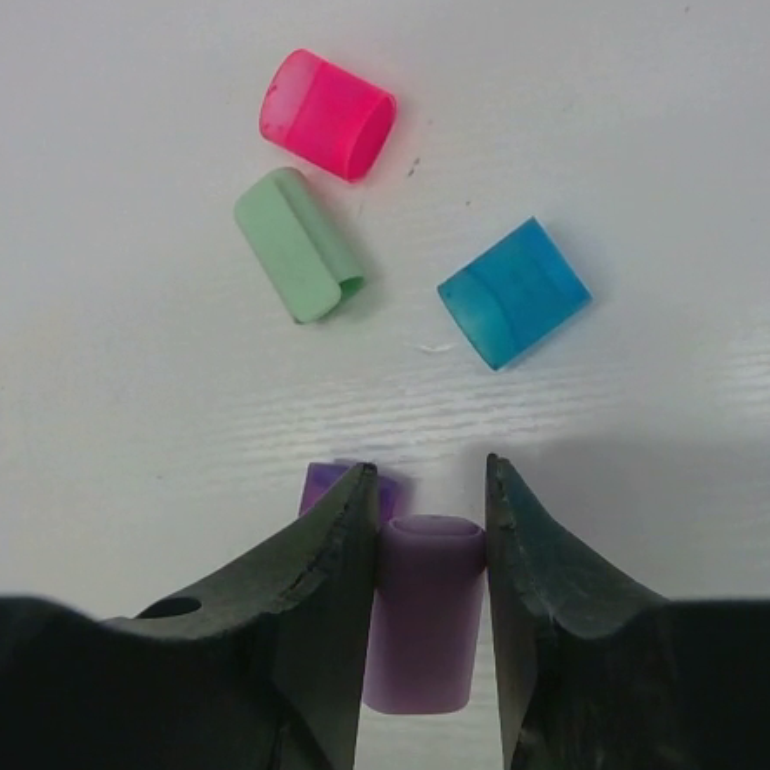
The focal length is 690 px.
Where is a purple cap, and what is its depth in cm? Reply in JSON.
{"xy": [428, 555], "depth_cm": 13.2}
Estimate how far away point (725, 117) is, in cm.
16.5
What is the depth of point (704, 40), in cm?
16.7
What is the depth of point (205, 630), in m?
0.062
